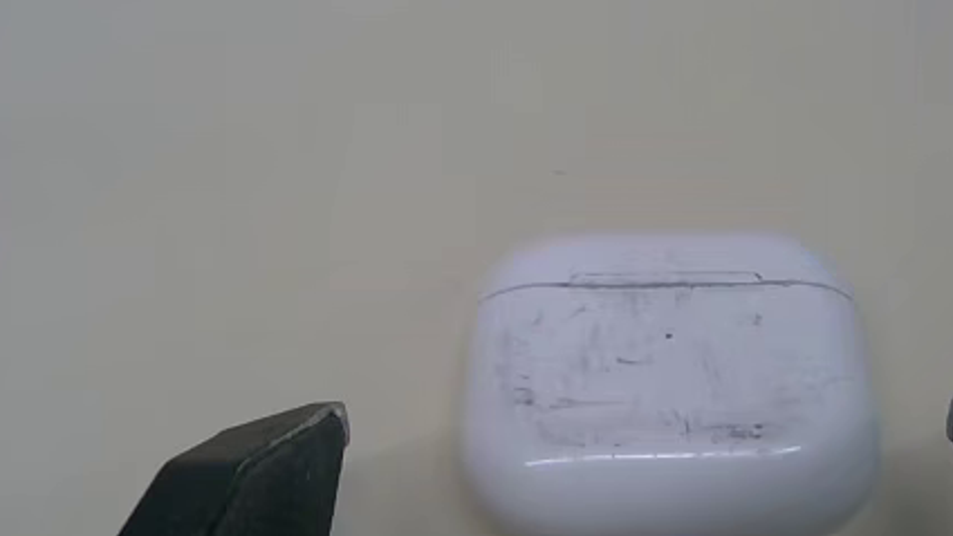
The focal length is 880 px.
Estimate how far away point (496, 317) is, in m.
0.11
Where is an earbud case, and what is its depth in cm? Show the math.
Location: (667, 389)
Endpoints: (463, 394), (875, 394)
Apparent span = 875 − 463 = 412 px
Actual span ≈ 4.8 cm
Distance = focal length × actual span / apparent span = 880 × 4.8 / 412 = 10.3 cm
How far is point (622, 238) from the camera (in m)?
0.11
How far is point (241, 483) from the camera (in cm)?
7.2
